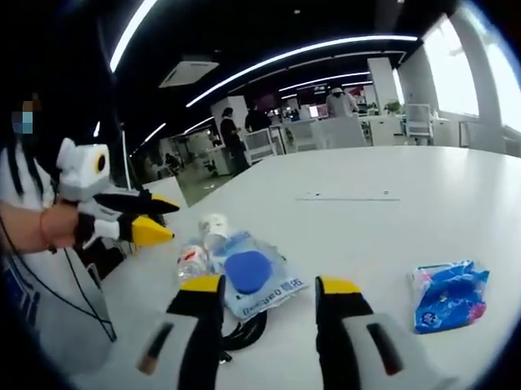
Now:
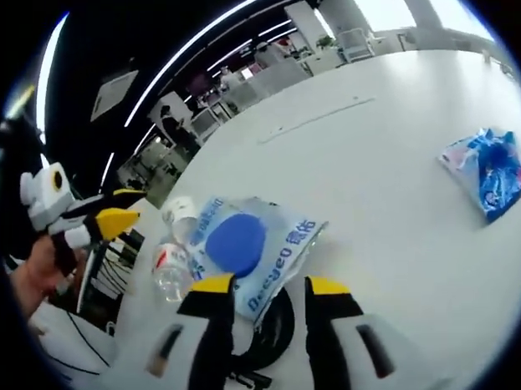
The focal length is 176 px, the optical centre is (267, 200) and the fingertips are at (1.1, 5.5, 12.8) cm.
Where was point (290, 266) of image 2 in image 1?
[276, 300]
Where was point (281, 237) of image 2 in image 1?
[279, 282]
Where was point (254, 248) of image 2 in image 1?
[259, 281]
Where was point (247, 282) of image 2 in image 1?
[246, 298]
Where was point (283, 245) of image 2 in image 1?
[277, 287]
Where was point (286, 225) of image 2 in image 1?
[285, 276]
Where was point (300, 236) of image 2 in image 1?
[290, 287]
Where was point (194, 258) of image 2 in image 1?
[213, 265]
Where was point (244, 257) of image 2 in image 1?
[250, 283]
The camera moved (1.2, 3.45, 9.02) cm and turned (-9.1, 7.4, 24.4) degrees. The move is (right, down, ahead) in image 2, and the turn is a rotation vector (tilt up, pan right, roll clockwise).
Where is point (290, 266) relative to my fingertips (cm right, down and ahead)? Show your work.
Match in image 1: (276, 300)
Lens distortion: too large to triangulate
Depth by eye ≈ 12.0 cm
Right of the camera ≈ 1.6 cm
Down from the camera ≈ 4.8 cm
Offset = (right, down, depth) − fingertips = (1.6, 4.8, 12.0) − (1.1, 5.5, 12.8) = (0.5, -0.7, -0.8) cm
Between the fingers? yes
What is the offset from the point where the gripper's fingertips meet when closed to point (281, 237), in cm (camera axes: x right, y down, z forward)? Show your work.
Match in image 1: (279, 282)
Lens distortion: small
Without the rotation = (279, 282) rotated by (9.1, -7.4, -24.4) degrees = (282, 243)
Parallax in y = 243 − 237 = 6 px, too small to triangulate
Depth by eye ≈ 15.3 cm
Right of the camera = (x − centre x) × depth ÷ focal length = (281 − 267) × 15.3 ÷ 176 = 1.2 cm
Down from the camera = (y − centre y) × depth ÷ focal length = (237 − 200) × 15.3 ÷ 176 = 3.2 cm
Offset = (right, down, depth) − fingertips = (1.2, 3.2, 15.3) − (1.1, 5.5, 12.8) = (0.1, -2.3, 2.5) cm
Between the fingers? no
